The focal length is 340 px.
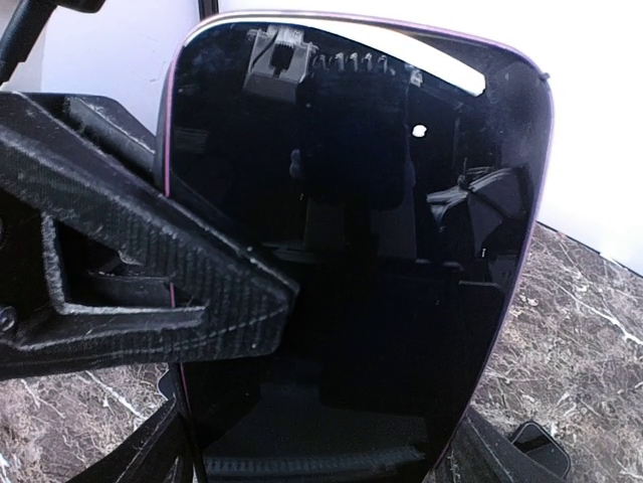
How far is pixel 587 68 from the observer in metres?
0.320

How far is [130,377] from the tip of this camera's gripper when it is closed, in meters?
0.281

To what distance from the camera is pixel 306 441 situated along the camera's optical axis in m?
0.075

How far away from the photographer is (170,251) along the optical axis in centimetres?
5.0

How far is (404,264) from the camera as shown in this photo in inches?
2.44

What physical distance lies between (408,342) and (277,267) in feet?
0.101

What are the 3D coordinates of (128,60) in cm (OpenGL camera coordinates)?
(-32.6, 32.1, -49.3)

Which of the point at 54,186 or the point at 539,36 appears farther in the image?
the point at 539,36

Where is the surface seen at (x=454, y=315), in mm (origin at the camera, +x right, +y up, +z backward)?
(29, -15, -64)

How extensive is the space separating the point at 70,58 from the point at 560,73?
2.372 ft

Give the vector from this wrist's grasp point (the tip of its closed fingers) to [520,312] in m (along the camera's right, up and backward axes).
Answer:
(0.250, -0.032, -0.264)

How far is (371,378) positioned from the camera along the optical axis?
6.9 cm

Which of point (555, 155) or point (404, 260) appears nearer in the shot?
point (404, 260)

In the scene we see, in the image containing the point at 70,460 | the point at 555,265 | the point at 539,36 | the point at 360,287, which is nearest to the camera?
the point at 360,287

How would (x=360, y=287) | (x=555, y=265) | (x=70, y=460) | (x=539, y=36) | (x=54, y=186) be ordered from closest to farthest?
(x=54, y=186)
(x=360, y=287)
(x=70, y=460)
(x=539, y=36)
(x=555, y=265)

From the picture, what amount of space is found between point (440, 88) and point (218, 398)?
7.8 cm

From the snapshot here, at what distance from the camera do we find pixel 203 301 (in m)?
0.054

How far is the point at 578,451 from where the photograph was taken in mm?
234

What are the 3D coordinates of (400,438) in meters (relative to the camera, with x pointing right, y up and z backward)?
(0.022, -0.049, -0.075)

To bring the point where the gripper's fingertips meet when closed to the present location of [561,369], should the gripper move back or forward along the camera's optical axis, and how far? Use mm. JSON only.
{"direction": "forward", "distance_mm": 208}

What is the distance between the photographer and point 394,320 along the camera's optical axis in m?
0.065

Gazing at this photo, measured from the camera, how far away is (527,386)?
29.2cm

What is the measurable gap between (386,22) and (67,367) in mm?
86

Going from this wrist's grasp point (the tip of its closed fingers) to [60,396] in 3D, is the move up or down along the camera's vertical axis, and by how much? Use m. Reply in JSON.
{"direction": "down", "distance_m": 0.107}

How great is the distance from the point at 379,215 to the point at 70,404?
366 mm

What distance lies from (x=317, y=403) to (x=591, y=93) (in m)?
0.526
